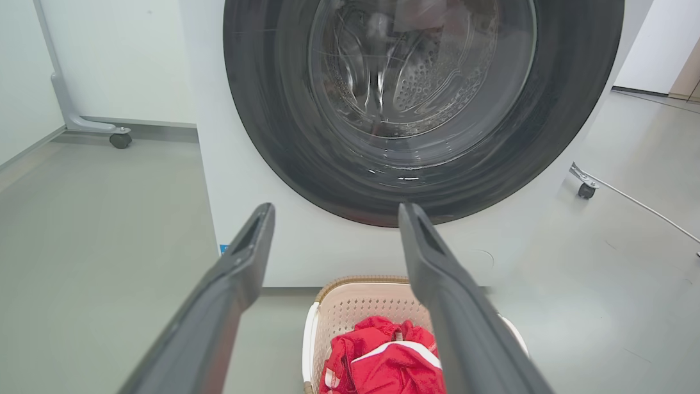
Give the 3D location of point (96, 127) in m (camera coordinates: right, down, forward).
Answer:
(-0.968, -0.266, 1.118)

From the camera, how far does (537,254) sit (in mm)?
881

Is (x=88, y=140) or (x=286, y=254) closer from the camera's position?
(x=286, y=254)

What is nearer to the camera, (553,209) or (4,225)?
(4,225)

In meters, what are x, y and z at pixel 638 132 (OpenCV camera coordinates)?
(1.831, -0.407, 1.977)

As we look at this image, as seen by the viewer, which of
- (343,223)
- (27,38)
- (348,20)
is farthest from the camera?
(27,38)

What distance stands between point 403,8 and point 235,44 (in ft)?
0.715

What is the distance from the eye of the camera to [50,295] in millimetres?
567

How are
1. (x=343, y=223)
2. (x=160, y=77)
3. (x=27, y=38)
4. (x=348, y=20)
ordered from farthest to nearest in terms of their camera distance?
(x=160, y=77), (x=27, y=38), (x=343, y=223), (x=348, y=20)

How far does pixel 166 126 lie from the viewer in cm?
116.8

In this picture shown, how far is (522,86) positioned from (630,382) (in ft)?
2.037

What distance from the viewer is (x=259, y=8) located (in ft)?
1.137

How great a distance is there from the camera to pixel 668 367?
2.062 ft

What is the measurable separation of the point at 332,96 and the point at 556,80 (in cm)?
30.7

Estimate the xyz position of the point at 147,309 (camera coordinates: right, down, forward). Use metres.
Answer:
(-0.400, 0.222, 0.583)

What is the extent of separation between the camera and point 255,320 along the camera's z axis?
59.8cm

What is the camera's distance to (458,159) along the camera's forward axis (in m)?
0.498

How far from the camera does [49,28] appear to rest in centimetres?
92.6

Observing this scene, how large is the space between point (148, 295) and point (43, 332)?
0.180m

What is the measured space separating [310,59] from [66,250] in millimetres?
728

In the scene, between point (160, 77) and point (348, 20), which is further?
point (160, 77)

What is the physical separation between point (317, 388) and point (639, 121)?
2872 millimetres

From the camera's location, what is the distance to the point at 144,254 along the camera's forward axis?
695 mm
